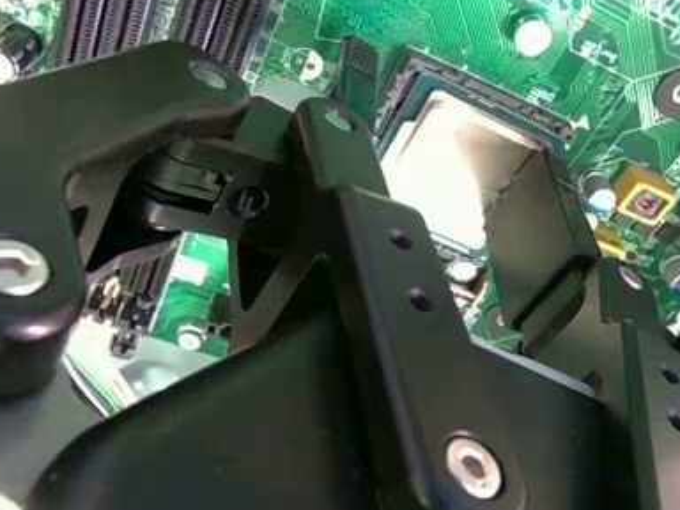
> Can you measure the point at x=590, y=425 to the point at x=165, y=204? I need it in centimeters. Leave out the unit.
7
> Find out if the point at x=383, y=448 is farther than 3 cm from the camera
Yes.
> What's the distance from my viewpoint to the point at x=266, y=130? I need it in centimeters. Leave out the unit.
12
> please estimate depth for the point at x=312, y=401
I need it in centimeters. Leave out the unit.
7
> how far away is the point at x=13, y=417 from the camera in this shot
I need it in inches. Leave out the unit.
3
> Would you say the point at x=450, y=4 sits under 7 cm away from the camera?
No.
